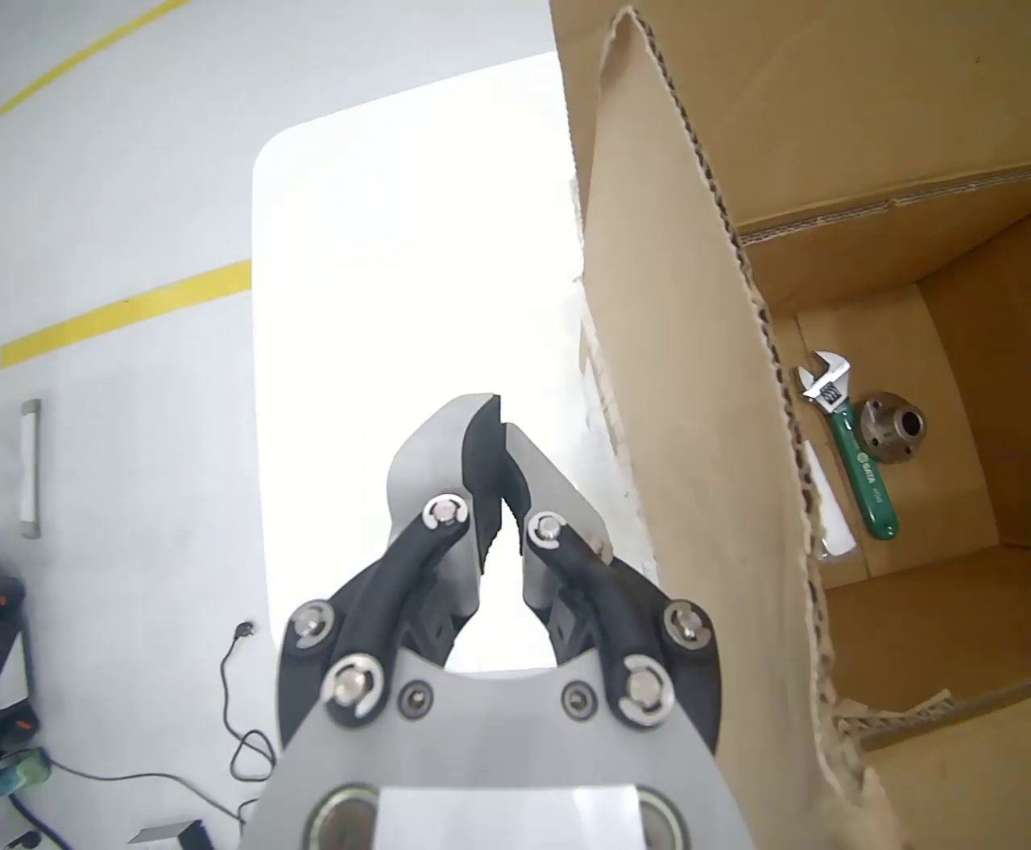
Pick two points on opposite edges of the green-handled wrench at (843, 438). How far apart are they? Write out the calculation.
True size ≈ 15.2 cm
Edge pixels: (816, 351), (874, 536)
Size in pixels = sqrt((874 - 816)^2 + (536 - 351)^2) = 194 px
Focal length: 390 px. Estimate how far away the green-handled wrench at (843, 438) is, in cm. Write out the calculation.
Distance from the camera = focal length * true size / size in pixels = 390 * 15.2 / 194 = 30.6 cm
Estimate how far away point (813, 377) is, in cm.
30.1
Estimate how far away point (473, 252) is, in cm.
37.1
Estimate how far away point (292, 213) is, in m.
0.409
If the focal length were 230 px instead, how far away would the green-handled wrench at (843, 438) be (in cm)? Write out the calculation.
Distance from the camera = focal length * true size / size in pixels = 230 * 15.2 / 194 = 18.0 cm
